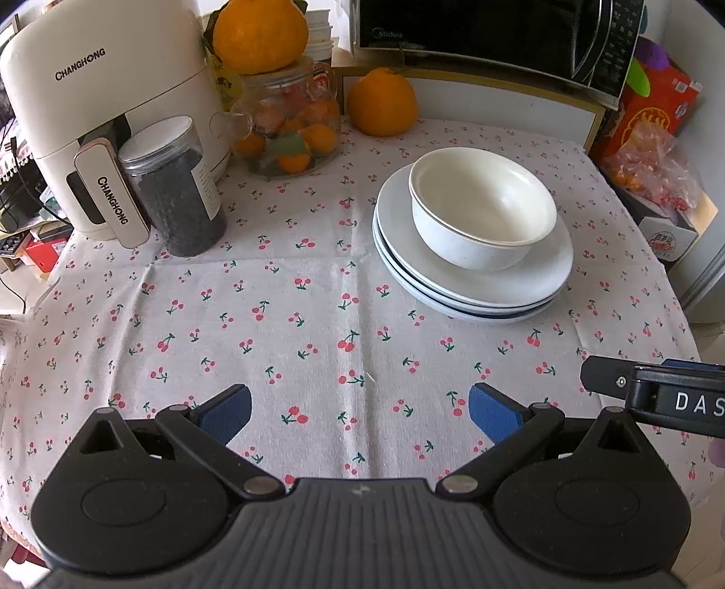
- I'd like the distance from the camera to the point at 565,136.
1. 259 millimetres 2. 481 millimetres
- 2
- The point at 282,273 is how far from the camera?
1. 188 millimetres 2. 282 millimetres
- 2
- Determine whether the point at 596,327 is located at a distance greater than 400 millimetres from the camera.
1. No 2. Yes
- 1
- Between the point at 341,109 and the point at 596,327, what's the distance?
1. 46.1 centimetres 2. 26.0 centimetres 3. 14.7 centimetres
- 1
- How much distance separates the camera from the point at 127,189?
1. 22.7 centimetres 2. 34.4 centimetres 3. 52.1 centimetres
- 1
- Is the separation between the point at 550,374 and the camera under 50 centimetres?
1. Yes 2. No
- 1
